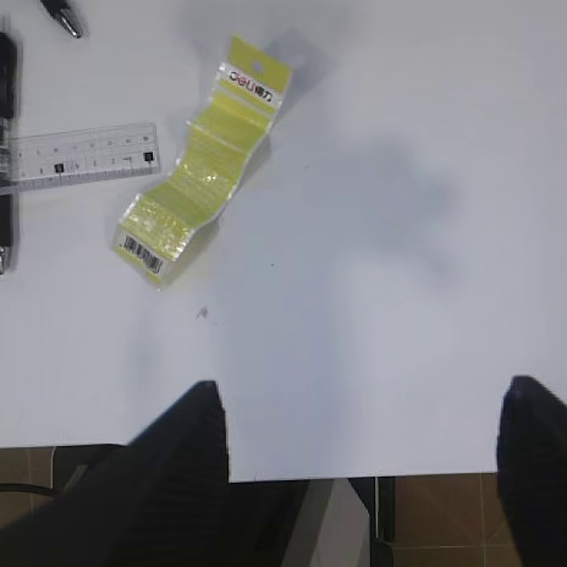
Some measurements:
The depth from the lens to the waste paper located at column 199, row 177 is 0.346 meters.
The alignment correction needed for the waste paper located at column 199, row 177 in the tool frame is 0.087 meters left and 0.021 meters down.
